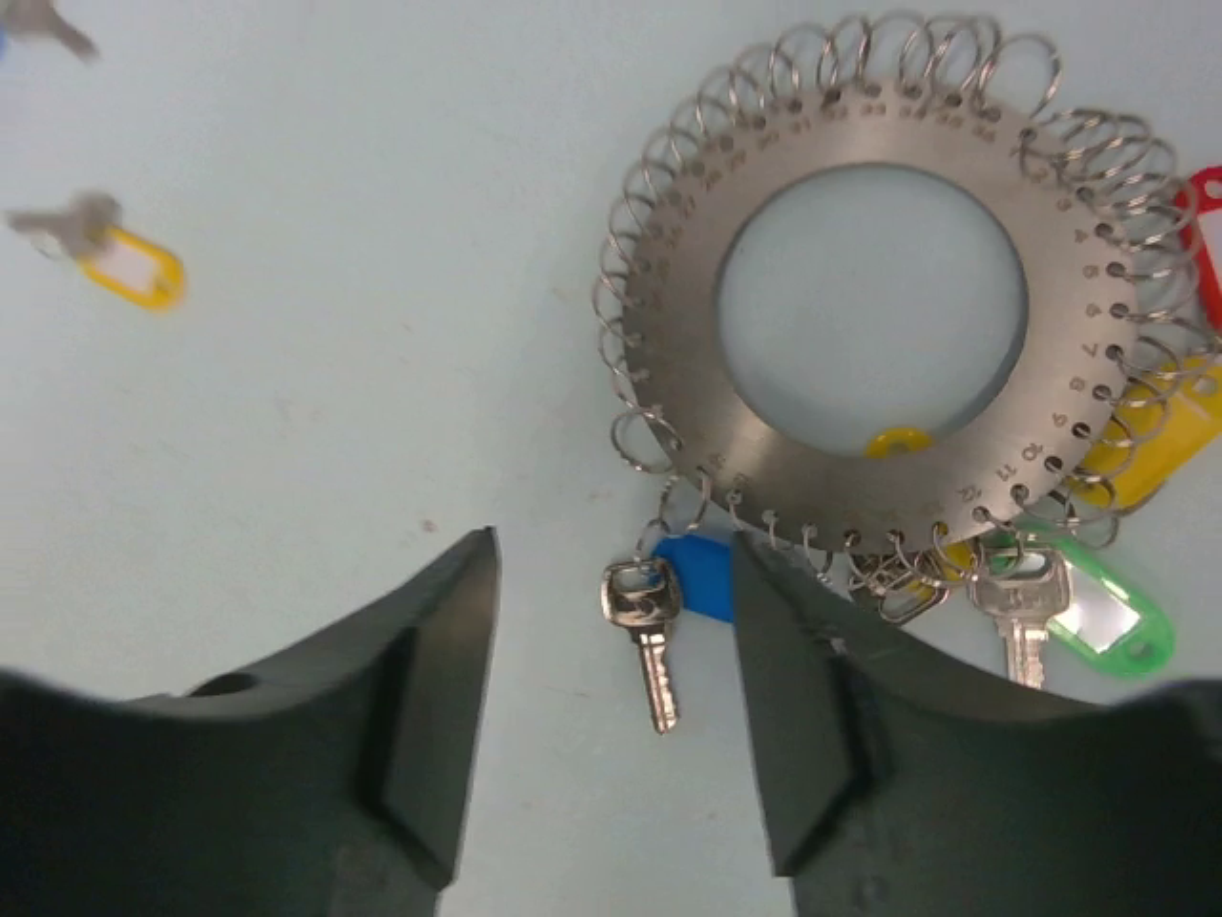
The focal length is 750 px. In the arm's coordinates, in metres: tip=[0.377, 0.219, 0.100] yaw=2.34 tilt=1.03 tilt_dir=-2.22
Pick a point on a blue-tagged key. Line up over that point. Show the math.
Blue-tagged key: at (697, 558)
Where the gripper would land: (682, 549)
Offset right in the picture ≈ 0.004 m
Offset up in the picture ≈ -0.003 m
Picture right, in the arm's axes = (cos(yaw), sin(yaw)) = (cos(2.34), sin(2.34)) = (-0.696, 0.718)
Picture up, in the arm's axes = (-sin(yaw), cos(yaw)) = (-0.718, -0.696)
Move = offset right × picture right + offset up × picture up = 0.004 × (-0.696, 0.718) + (-0.003) × (-0.718, -0.696) = (-0.001, 0.005) m
Target = tip + move = (0.377, 0.219) + (-0.001, 0.005) = (0.376, 0.224) m
Length of the move = √((-0.001)² + 0.005²) = 0.005 m
Lined up before the move (within 0.02 m)? 0.005 < 0.02, so yes
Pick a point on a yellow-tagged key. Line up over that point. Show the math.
Yellow-tagged key: at (134, 268)
Where the gripper would land: (682, 549)
Offset right in the picture ≈ -0.213 m
Offset up in the picture ≈ 0.109 m
Picture right, in the arm's axes = (cos(yaw), sin(yaw)) = (cos(2.34), sin(2.34)) = (-0.696, 0.718)
Picture up, in the arm's axes = (-sin(yaw), cos(yaw)) = (-0.718, -0.696)
Move = offset right × picture right + offset up × picture up = -0.213 × (-0.696, 0.718) + 0.109 × (-0.718, -0.696) = (0.070, -0.229) m
Target = tip + move = (0.377, 0.219) + (0.070, -0.229) = (0.447, -0.010) m
Length of the move = √(0.070² + (-0.229)²) = 0.239 m
Lined up before the move (within 0.02 m)? 0.239 ≥ 0.02, so no
